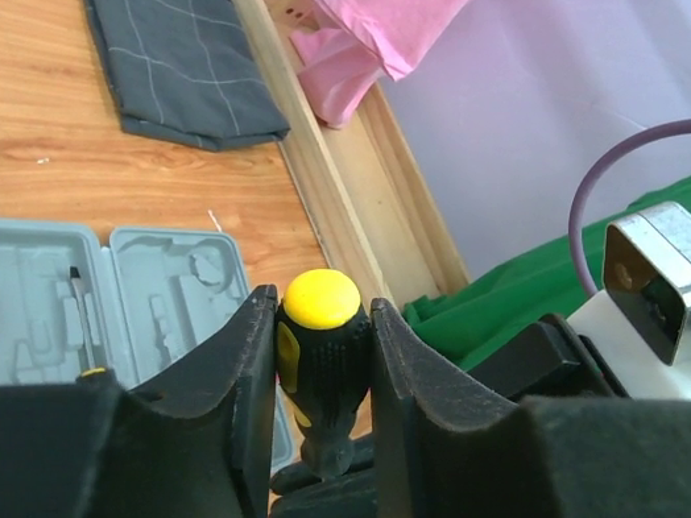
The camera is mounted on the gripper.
The surface at x=627, y=117 or the surface at x=195, y=302, which one's closer?
Answer: surface at x=195, y=302
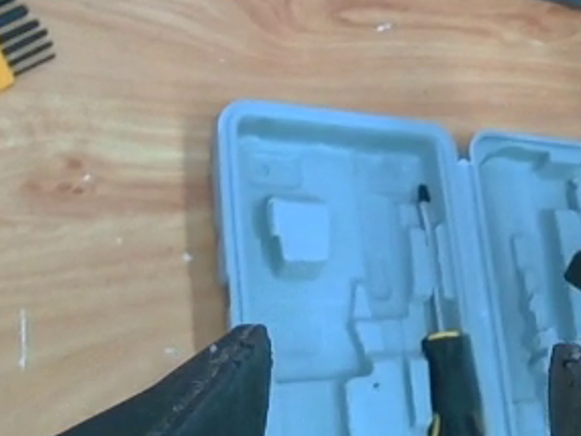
The surface at x=431, y=157 or the surface at x=45, y=159, which one's closer?
Answer: surface at x=45, y=159
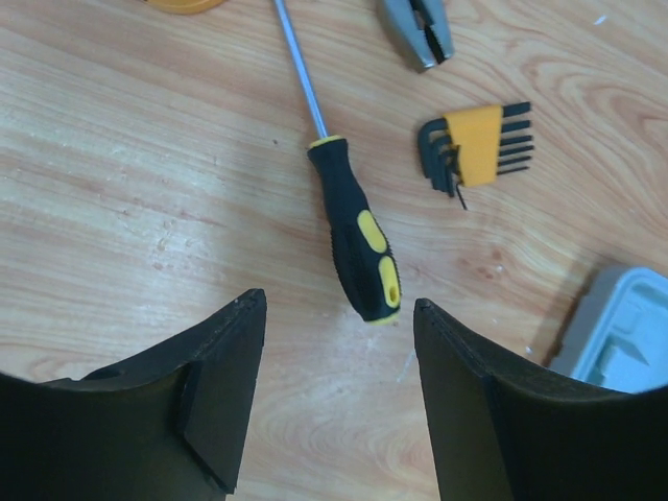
The surface at x=56, y=160 or the surface at x=519, y=143, which one's closer?
Answer: surface at x=56, y=160
